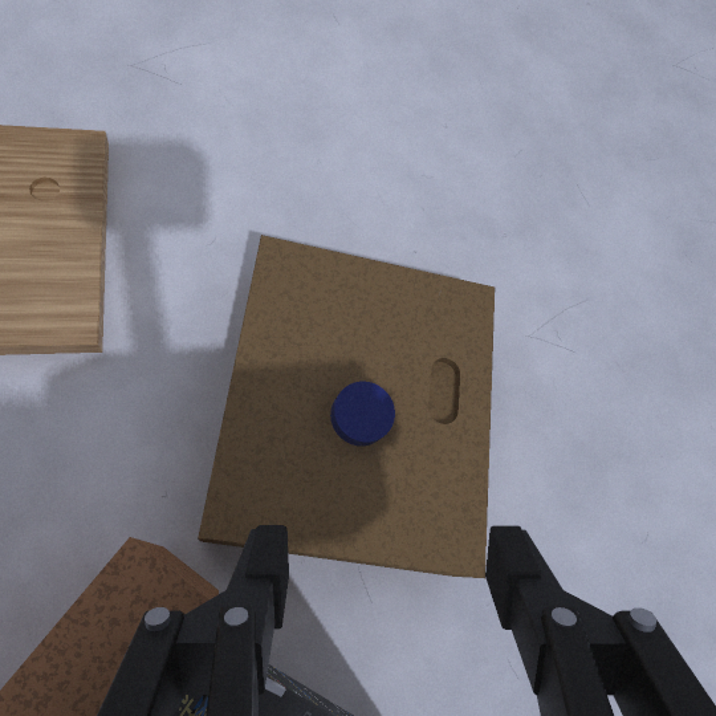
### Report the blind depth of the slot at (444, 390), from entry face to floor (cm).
0.5 centimetres

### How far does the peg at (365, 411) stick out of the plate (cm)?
0.9 centimetres

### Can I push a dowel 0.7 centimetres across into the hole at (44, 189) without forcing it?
Yes

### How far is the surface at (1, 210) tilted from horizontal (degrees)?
0°

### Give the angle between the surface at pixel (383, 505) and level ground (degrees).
0°

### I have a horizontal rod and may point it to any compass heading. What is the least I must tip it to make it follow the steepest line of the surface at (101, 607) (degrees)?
0°

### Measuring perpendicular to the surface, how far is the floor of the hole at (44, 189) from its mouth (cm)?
0.4 centimetres

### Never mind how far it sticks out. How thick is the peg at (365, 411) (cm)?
2.6 centimetres

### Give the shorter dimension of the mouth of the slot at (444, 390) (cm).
1.4 centimetres

